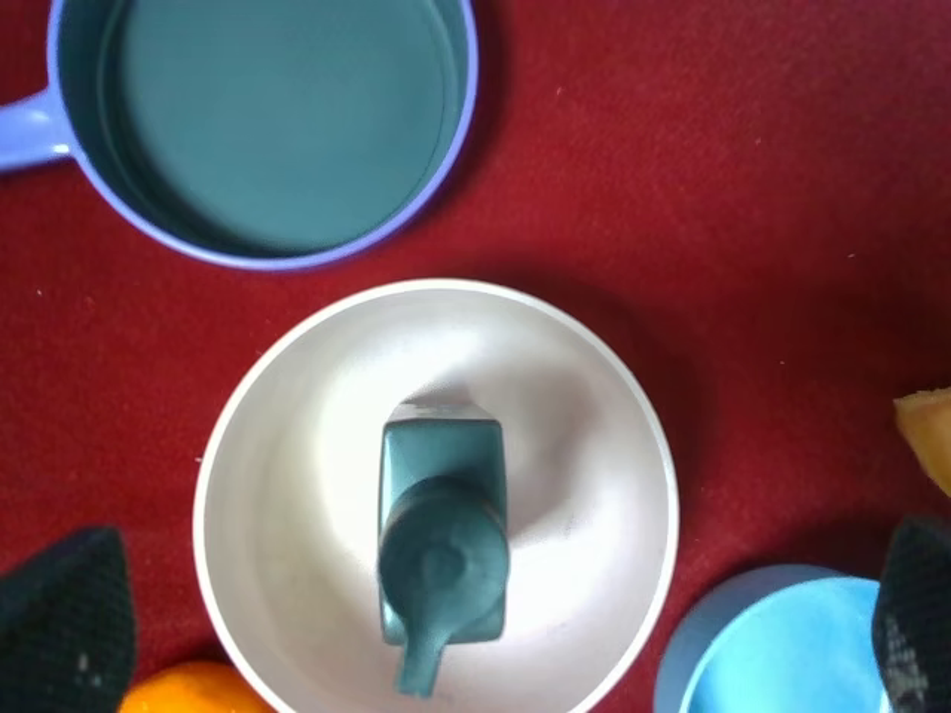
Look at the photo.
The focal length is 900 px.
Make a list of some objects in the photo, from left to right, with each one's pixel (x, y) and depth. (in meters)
blue cup: [241, 134], 0.350 m
white bowl: [284, 523], 0.327 m
green toy faucet: [443, 562], 0.208 m
blue cup: [791, 637], 0.364 m

